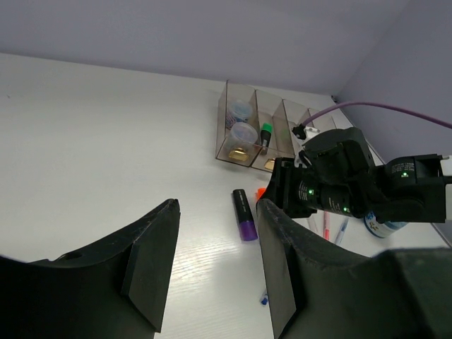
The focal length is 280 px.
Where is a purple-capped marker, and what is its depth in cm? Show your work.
Pixel: (245, 215)
Endpoints: (237, 189), (250, 241)
Span in the image = √((250 - 237)² + (241 - 189)²) = 54 px
True span ≈ 10.1 cm
Distance = focal length × true span / span in the image = 280 × 10.1 / 54 = 52.4 cm
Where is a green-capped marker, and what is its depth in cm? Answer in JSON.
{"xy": [266, 134], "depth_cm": 66.7}
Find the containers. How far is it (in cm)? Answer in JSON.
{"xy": [225, 127], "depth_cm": 60.0}
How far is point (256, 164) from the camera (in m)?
0.59
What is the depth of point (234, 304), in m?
0.40
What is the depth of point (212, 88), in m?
0.75
